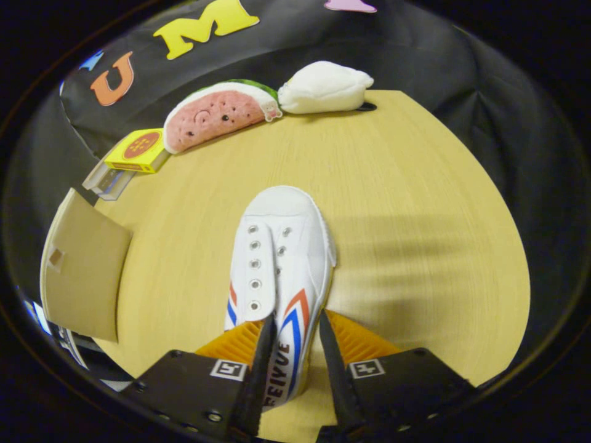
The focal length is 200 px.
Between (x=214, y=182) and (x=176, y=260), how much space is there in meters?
0.156

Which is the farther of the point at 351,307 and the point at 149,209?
the point at 149,209

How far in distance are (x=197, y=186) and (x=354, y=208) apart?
0.858 feet

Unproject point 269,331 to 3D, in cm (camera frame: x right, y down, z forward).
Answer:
(-1.7, 7.9, 10.6)

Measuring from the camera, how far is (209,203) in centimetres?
27.3

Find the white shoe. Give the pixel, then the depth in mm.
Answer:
(280, 265), 148 mm

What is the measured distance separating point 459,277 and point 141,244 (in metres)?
0.446

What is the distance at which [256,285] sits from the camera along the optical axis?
0.453 feet

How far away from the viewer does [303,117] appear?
0.364 metres

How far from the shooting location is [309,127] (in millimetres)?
335

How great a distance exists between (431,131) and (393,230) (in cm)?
26.8

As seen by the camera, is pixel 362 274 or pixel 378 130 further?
pixel 378 130

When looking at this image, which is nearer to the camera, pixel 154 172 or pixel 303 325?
pixel 303 325

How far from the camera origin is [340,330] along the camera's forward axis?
106mm

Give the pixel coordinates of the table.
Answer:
[425,203]

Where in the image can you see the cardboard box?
(83, 271)

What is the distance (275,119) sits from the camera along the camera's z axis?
38.9 centimetres

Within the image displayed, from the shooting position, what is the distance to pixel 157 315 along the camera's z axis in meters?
0.174

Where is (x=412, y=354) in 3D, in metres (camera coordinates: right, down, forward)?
(0.054, 0.070, 0.058)

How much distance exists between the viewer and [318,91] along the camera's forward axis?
0.915 ft
